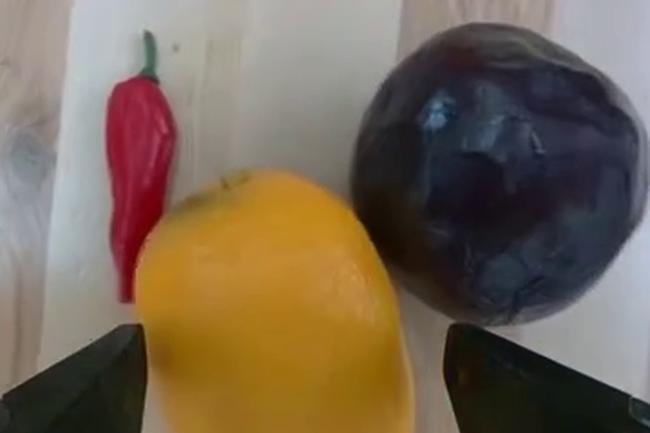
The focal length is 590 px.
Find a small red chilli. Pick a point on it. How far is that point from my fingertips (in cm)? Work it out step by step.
Where the fingertips would meet: pixel (297, 355), depth: about 11.0 cm
Small red chilli: pixel (140, 156), depth: about 14.2 cm
Ahead = object depth - fingertip depth = 14.2 - 11.0 = 3.2 cm
Right of the fingertips: about -3.5 cm
Down from the fingertips: about -4.2 cm
Distance = sqrt(ahead^2 + right^2 + down^2) = sqrt(3.2^2 + (-3.5)^2 + (-4.2)^2) = 6.3 cm
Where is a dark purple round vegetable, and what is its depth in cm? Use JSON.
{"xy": [500, 165], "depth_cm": 11.1}
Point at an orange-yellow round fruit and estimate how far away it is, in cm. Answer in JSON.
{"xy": [274, 346], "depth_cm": 10.7}
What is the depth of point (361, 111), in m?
0.16
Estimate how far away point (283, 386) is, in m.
0.11
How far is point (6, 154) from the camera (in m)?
0.15
